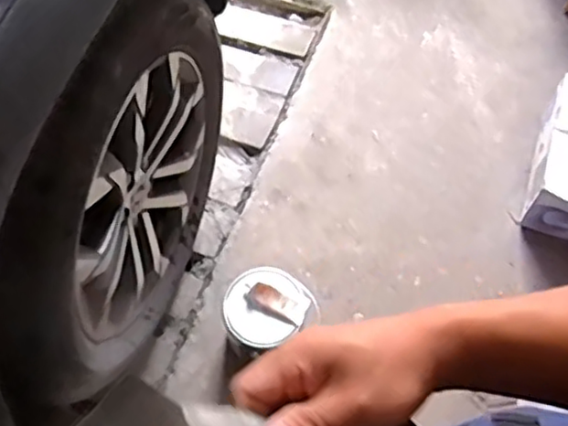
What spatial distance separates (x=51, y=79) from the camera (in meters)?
0.687

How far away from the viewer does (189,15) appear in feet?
3.540

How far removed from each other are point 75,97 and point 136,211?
1.291 ft

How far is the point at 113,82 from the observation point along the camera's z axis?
890mm

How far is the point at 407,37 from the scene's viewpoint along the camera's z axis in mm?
1763

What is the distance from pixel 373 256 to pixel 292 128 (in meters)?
0.377

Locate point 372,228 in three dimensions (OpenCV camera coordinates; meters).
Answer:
(0.201, 0.036, 1.521)

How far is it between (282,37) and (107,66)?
977 mm

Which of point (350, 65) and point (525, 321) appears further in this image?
point (350, 65)

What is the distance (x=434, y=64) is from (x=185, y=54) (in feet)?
2.668

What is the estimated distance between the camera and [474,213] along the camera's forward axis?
1500mm

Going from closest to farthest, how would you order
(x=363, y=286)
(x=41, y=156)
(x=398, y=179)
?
(x=41, y=156) < (x=363, y=286) < (x=398, y=179)

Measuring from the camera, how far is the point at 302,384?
348 mm

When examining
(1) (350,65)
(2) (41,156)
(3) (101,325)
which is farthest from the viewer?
(1) (350,65)

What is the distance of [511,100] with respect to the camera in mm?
1702

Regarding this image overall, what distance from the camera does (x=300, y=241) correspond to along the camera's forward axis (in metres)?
1.512

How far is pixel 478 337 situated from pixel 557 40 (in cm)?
153.4

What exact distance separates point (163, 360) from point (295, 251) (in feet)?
1.219

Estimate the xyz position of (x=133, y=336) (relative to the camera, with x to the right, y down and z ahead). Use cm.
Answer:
(-28.2, 23.3, 125.4)

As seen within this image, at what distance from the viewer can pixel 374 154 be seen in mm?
1604

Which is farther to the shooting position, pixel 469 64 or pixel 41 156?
pixel 469 64

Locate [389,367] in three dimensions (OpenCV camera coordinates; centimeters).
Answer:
(5.3, 7.9, 34.1)

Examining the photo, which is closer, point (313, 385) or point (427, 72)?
point (313, 385)
